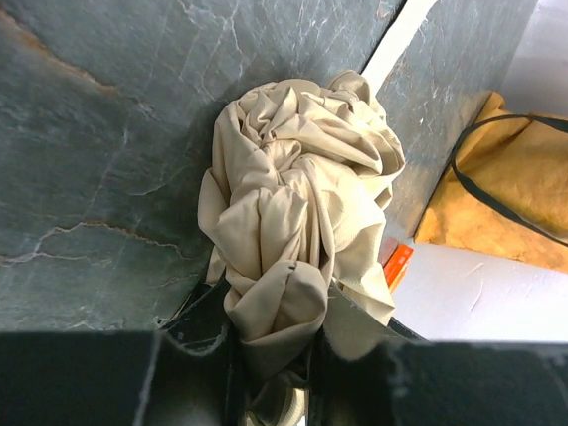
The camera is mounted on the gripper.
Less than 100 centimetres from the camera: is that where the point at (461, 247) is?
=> yes
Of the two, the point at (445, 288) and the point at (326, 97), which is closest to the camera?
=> That would be the point at (326, 97).
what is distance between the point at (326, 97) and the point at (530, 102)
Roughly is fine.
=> About 80 centimetres apart.
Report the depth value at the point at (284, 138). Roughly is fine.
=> It's about 10 centimetres away.
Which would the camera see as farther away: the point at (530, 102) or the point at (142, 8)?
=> The point at (530, 102) lies farther out.
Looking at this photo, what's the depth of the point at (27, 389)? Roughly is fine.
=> Maybe 3 centimetres.
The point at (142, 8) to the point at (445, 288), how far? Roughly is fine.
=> Roughly 81 centimetres in a straight line.
